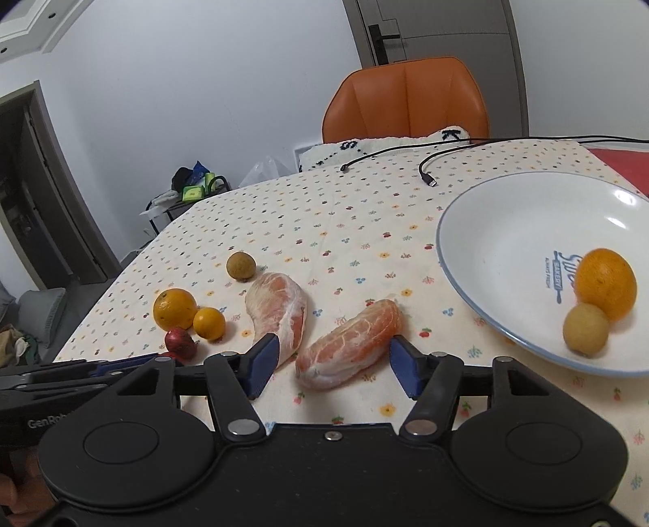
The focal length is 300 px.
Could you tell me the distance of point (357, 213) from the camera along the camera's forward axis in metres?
0.322

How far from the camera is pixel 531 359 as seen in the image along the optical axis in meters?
0.133

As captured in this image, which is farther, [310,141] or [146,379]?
[310,141]

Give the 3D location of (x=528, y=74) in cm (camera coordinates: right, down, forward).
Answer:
(102.2, -101.1, 109.9)

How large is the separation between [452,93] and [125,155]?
7.413 ft

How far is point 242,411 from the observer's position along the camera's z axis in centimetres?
6.2

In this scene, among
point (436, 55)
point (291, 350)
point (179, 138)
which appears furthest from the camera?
point (179, 138)

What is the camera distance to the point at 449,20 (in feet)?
3.557

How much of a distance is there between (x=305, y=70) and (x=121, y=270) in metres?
2.248

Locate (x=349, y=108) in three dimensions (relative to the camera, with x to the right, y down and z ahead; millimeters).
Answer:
(45, -461, 792)

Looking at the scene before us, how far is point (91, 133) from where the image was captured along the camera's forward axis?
1.685 m

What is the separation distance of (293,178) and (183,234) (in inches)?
8.02

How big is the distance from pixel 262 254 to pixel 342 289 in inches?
4.53

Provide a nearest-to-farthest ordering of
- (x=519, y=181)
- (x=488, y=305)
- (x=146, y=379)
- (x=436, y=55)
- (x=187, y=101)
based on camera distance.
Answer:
1. (x=146, y=379)
2. (x=488, y=305)
3. (x=519, y=181)
4. (x=436, y=55)
5. (x=187, y=101)

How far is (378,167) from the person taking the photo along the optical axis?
43.0 cm

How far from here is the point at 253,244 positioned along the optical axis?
1.079ft

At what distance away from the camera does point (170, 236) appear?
1.444 feet

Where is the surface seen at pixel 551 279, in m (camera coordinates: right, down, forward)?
(0.146, 0.008, 0.165)

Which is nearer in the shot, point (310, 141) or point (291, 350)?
point (291, 350)

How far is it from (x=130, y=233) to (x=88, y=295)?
0.782 metres

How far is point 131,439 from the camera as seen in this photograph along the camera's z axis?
0.143 feet

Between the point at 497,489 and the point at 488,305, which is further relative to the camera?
the point at 488,305

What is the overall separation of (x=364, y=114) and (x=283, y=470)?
899mm
